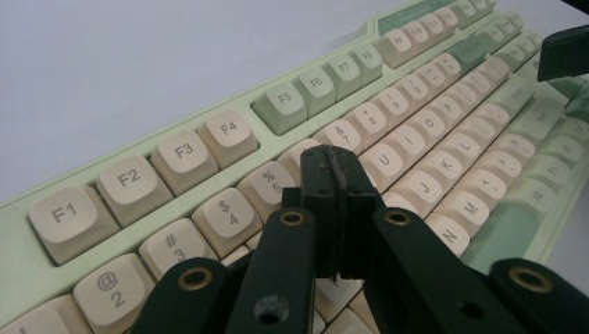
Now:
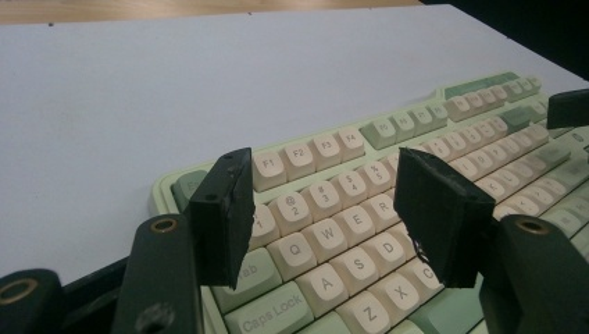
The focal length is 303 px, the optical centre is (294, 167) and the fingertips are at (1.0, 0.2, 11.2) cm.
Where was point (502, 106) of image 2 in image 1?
[452, 36]
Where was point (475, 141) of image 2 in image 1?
[421, 96]
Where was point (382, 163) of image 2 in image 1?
[282, 163]
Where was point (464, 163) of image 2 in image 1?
[406, 134]
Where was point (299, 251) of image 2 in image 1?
out of view
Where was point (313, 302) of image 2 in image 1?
out of view
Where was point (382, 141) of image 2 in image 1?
[285, 120]
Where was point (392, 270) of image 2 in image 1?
out of view
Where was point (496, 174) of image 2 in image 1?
[450, 143]
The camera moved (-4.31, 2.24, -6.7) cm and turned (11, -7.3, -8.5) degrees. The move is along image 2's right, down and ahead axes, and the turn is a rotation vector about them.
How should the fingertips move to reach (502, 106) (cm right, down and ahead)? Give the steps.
Match in image 1: (452, 36)
Lens distortion: small
With the camera's turn undone = (452, 36) rotated by (-11, 7.3, 8.5) degrees = (508, 120)
Disparity in y = 120 - 106 = 14 px
Pixels from centre = 120 - 167 = -47 px
Depth = (focal length * move down - pixels from centre * move ahead) / disparity = (303 * 2.24 - (-47) * (-6.7)) / 14 = (678.72 - 314.9) / 14 = 363.82 / 14 = 26.0 cm
Right of the camera ≈ 18.0 cm
Down from the camera ≈ -5.3 cm
From the fingertips = (right, down, depth) - fingertips = (18.0, -5.3, 26.0) - (1.0, 0.2, 11.2) = (17.0, -5.5, 14.8) cm
Between the fingers? no
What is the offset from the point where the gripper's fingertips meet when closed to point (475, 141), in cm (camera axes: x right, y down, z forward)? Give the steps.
Match in image 1: (421, 96)
Lens distortion: small
With the camera's turn undone = (421, 96) rotated by (-11, 7.3, 8.5) degrees = (471, 176)
Disparity in y = 176 - 141 = 35 px
Pixels from centre = 176 - 167 = 9 px
Depth = (focal length * move down - pixels from centre * move ahead) / disparity = (303 * 2.24 - 9 * (-6.7)) / 35 = (678.72 - (-60.3)) / 35 = 739.02 / 35 = 21.1 cm
Right of the camera = (x - centre x) * depth / focal length = (475 - 294) * 21.1 / 303 = 12.6 cm
Down from the camera = (y - centre y) * depth / focal length = (141 - 167) * 21.1 / 303 = -1.8 cm
From the fingertips = (right, down, depth) - fingertips = (12.6, -1.8, 21.1) - (1.0, 0.2, 11.2) = (11.6, -2.0, 9.9) cm
Between the fingers? no
